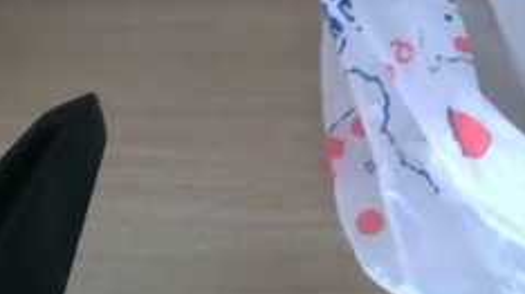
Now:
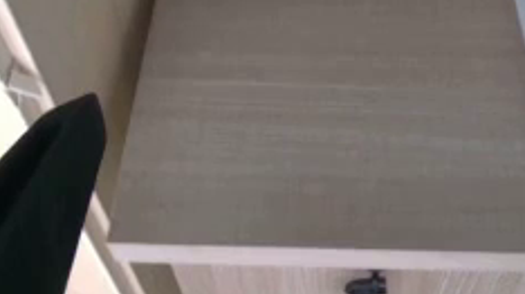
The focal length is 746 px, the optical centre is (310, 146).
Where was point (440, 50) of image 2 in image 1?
[241, 111]
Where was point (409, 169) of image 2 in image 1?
[183, 246]
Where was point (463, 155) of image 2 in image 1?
[244, 230]
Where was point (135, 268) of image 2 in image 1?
out of view
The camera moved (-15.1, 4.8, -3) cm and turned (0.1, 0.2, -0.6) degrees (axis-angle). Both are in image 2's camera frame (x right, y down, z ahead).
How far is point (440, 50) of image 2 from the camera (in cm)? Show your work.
Same point in image 1: (241, 111)
Lens distortion: small
Corrected for the turn = (241, 111) rotated by (-0.1, -0.2, 0.6) degrees = (239, 112)
Parallax in x = 239 - 440 = -201 px
Pixels from centre = 239 - 310 = -71 px
Depth = (focal length * move right - pixels from centre * move ahead) / parallax = (746 * (-15.1) - (-71) * (-3)) / (-201) = (-11264.6 - 213) / (-201) = -11477.6 / (-201) = 57.1 cm
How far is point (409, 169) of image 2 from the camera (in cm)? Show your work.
Same point in image 1: (183, 246)
Lens distortion: small
Corrected for the turn = (183, 246) rotated by (-0.1, -0.2, 0.6) degrees = (179, 246)
Parallax in x = 179 - 409 = -230 px
Pixels from centre = 179 - 310 = -131 px
Depth = (focal length * move right - pixels from centre * move ahead) / parallax = (746 * (-15.1) - (-131) * (-3)) / (-230) = (-11264.6 - 393) / (-230) = -11657.6 / (-230) = 50.7 cm
